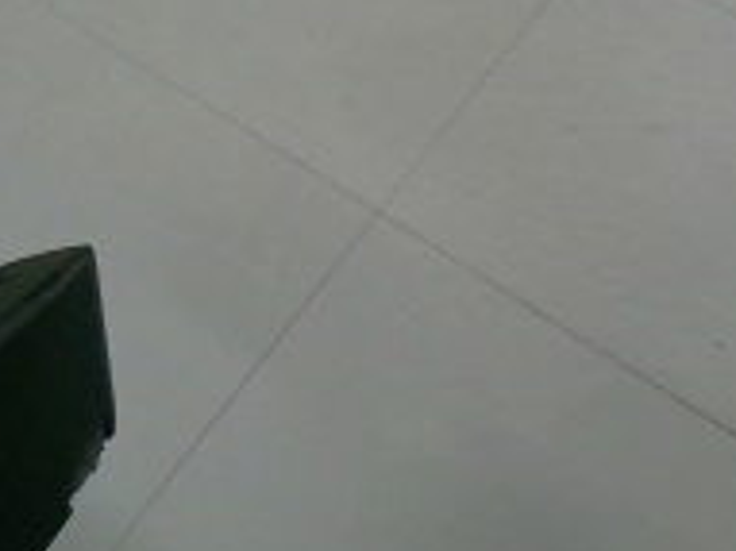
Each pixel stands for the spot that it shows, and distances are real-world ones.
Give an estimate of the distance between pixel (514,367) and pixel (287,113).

8.4 centimetres

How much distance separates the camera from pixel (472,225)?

18.9 centimetres

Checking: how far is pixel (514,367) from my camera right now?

17.6 centimetres

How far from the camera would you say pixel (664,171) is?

18.7 centimetres

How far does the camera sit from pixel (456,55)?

20.6 centimetres

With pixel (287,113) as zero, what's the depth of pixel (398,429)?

-3.2 centimetres

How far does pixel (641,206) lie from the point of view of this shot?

18.5 centimetres

